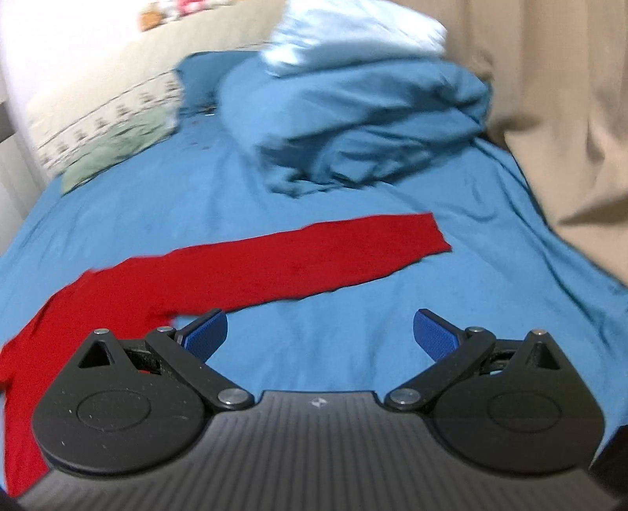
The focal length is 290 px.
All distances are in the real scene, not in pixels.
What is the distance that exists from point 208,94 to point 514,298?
1.387 meters

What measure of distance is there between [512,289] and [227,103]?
900 millimetres

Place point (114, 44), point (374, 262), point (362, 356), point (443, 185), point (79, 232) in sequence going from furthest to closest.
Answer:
point (114, 44)
point (79, 232)
point (443, 185)
point (374, 262)
point (362, 356)

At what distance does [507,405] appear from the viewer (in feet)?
0.152

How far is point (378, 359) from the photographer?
0.288m

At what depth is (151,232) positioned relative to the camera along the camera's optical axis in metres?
0.567

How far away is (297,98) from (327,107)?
0.064 m

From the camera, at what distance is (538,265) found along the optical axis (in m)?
0.339

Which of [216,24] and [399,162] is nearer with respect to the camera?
[399,162]

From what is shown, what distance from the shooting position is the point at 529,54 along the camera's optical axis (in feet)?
1.168

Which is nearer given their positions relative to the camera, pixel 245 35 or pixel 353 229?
pixel 353 229

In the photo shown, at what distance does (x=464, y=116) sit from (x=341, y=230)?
0.400 metres

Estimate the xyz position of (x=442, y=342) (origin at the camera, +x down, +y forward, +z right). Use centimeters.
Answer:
(3.6, 9.6, 4.4)

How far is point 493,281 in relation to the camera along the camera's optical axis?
0.328 metres

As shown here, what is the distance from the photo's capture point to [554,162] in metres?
0.373

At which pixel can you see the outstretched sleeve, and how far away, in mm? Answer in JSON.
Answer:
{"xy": [305, 259], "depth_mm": 409}

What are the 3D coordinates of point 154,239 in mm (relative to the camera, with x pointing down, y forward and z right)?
(-6, 543, -347)

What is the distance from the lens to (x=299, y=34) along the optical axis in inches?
19.33
